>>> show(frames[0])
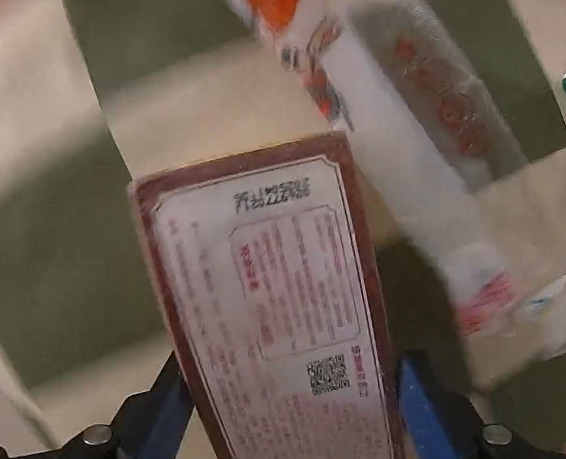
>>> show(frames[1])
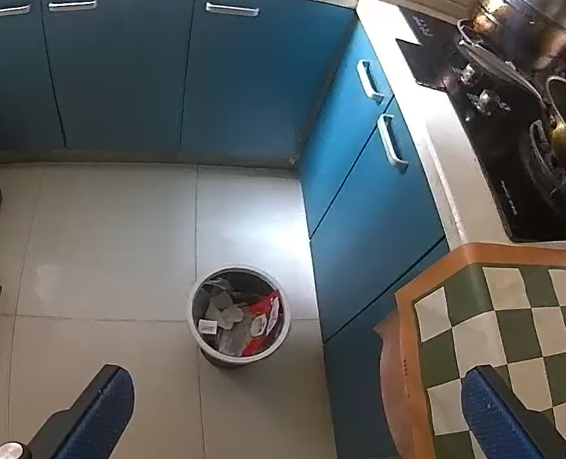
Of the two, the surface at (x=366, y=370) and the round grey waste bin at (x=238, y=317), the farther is the round grey waste bin at (x=238, y=317).
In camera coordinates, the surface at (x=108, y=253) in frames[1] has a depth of 47.7 in.
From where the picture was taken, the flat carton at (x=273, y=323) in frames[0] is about 3.8 in away.
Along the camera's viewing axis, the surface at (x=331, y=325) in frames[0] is 3.9 in out.
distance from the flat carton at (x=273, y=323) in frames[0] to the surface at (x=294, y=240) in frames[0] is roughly 0.8 in
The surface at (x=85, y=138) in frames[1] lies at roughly 47.9 in from the camera.
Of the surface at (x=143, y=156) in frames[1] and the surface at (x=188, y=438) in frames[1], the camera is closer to the surface at (x=188, y=438) in frames[1].
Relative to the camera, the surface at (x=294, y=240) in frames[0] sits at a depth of 3.8 in.
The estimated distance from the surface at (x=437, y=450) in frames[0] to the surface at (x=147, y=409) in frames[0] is 2.7 in.
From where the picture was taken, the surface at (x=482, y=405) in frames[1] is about 3.6 in away.
